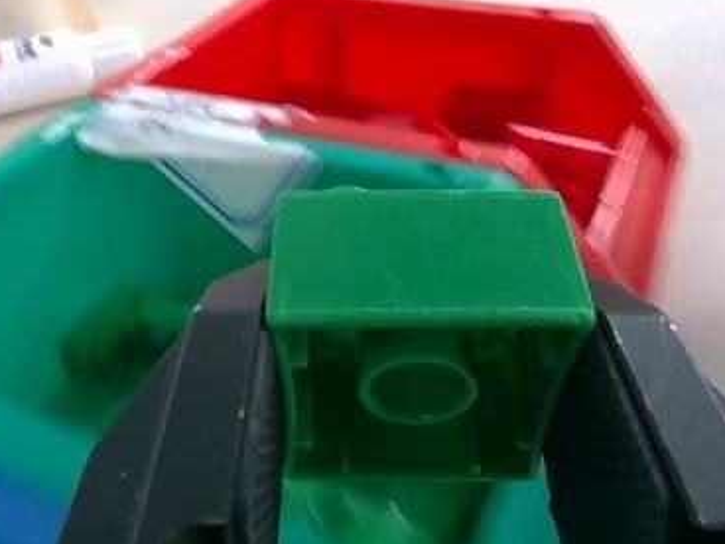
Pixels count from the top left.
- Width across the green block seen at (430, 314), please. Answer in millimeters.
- 31 mm
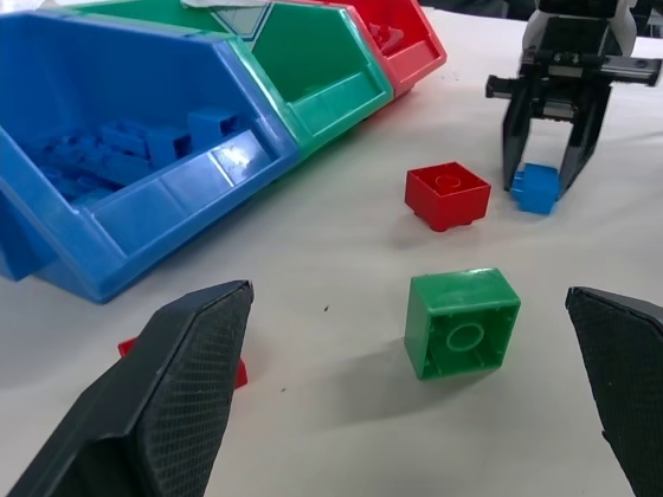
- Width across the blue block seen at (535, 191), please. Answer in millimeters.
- 25 mm
